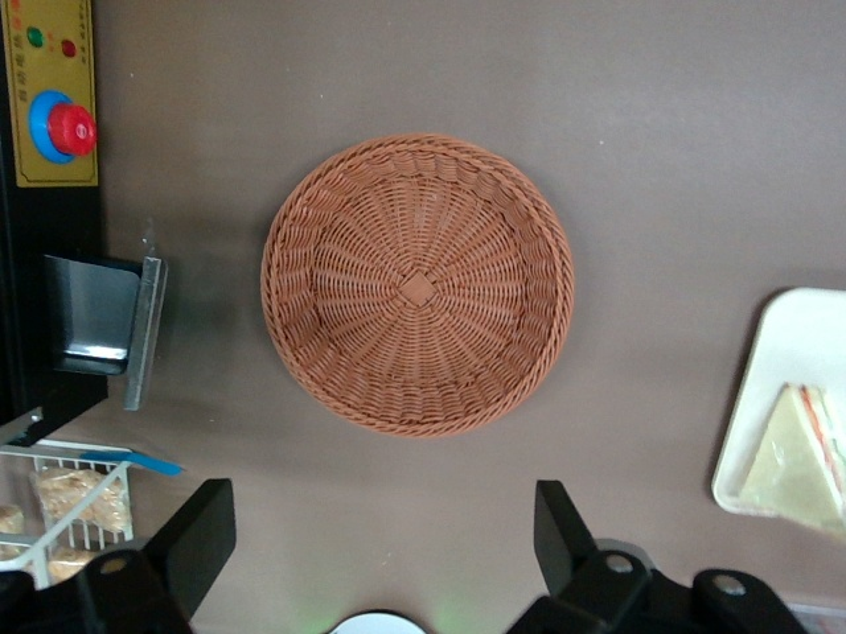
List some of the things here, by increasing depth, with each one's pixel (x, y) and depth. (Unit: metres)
- black machine: [72, 317], 0.478 m
- round wicker basket: [418, 285], 0.518 m
- white rectangular tray: [800, 338], 0.526 m
- wrapped sandwich: [797, 470], 0.549 m
- packaged bread: [60, 490], 0.594 m
- packaged bread: [64, 563], 0.620 m
- white wire basket: [72, 531], 0.631 m

